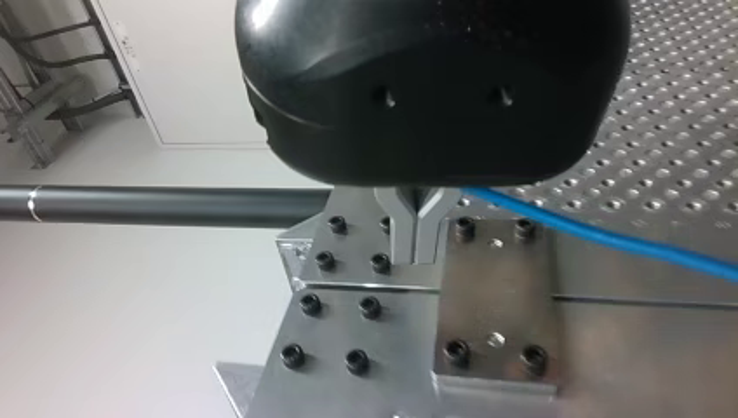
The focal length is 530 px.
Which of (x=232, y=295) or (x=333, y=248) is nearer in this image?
(x=333, y=248)

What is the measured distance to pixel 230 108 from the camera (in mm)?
1652

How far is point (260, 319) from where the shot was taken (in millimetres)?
1161

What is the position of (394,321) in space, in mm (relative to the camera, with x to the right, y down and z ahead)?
(9, 45, 246)

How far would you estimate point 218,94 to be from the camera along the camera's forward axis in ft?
5.34

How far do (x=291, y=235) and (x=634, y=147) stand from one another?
0.22 meters

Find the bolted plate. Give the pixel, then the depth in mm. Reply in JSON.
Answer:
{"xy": [496, 314], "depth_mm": 236}

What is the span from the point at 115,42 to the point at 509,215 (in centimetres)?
162.1

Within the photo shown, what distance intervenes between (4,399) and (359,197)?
117.0cm

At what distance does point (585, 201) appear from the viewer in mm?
294

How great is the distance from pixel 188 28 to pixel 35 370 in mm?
958

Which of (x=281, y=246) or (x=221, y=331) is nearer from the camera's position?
(x=281, y=246)

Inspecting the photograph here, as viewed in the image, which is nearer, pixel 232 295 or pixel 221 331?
pixel 221 331

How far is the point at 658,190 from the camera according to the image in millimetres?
294

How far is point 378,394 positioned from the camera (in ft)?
0.71

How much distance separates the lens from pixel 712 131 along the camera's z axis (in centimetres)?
33.0

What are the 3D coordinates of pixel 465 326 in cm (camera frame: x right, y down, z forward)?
(4.0, 4.4, 23.3)

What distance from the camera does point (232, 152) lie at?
1732mm
